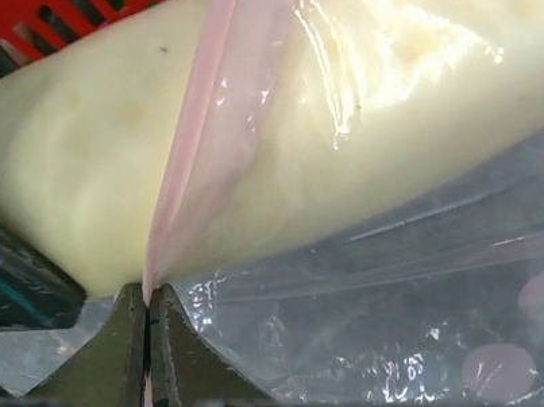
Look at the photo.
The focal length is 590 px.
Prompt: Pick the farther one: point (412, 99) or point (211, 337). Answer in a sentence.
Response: Point (211, 337), it's more distant.

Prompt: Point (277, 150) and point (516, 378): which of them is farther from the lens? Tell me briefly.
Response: point (516, 378)

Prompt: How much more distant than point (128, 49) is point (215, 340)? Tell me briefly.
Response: 0.209 metres.

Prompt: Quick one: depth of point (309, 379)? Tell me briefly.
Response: 0.332 metres from the camera.

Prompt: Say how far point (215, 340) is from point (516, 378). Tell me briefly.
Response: Close to 0.157 metres.

